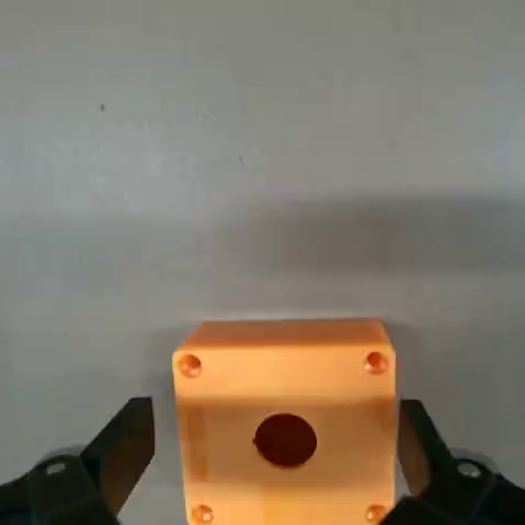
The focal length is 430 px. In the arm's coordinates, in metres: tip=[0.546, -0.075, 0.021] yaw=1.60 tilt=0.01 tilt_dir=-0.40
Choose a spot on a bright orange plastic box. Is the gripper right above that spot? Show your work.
Bright orange plastic box: at (285, 421)
Going straight down, the gripper lands at: (278, 405)
Error right in the picture ≈ 0.003 m
Error up in the picture ≈ -0.005 m
Picture right, in the arm's axes = (cos(yaw), sin(yaw)) = (cos(1.60), sin(1.60)) = (-0.029, 1.000)
Picture up, in the arm's axes = (-sin(yaw), cos(yaw)) = (-1.000, -0.029)
Move = error right * picture right + error up * picture up = 0.003 * (-0.029, 1.000) + (-0.005) * (-1.000, -0.029) = (0.005, 0.003) m
Goal = tip + move = (0.546, -0.075) + (0.005, 0.003) = (0.551, -0.072) m
Length of the move = sqrt(0.005^2 + 0.003^2) = 0.006 m
Lined up (within 0.02 m)? 0.006 < 0.02, so yes
